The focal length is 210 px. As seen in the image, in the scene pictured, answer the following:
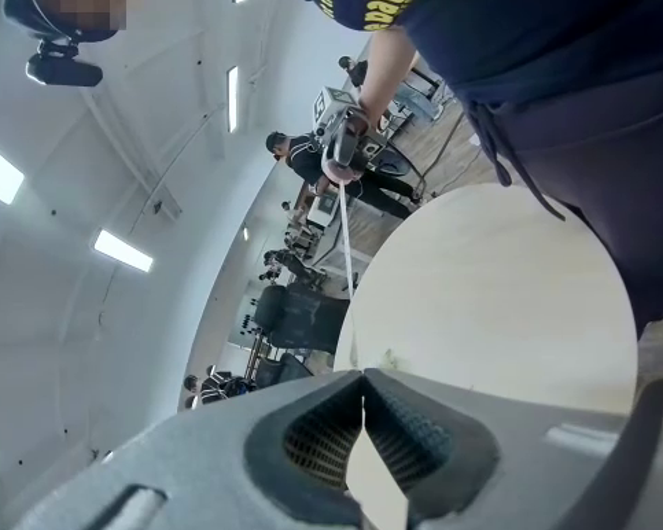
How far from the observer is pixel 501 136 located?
0.151 m

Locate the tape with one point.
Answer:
(346, 243)

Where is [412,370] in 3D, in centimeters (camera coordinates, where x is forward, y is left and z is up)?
(45.7, -19.7, -26.6)

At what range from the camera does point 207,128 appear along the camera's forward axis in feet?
10.777

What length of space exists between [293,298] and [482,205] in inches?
55.02

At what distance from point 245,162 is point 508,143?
17.215 feet

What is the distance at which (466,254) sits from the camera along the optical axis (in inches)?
16.77

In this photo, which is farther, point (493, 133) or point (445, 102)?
point (445, 102)

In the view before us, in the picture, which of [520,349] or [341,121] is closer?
[520,349]

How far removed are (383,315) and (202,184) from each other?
476.8cm

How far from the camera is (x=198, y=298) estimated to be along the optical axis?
11.828 ft

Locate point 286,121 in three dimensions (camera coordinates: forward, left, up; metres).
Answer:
(4.094, 1.084, 3.171)

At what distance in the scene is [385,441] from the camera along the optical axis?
8.1cm

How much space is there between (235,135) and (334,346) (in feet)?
16.941

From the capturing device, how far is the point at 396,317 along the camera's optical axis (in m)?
0.611

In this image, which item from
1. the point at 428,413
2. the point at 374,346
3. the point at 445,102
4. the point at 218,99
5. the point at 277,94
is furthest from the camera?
the point at 277,94

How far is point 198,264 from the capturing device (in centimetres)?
372.3

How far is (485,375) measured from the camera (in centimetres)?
27.7
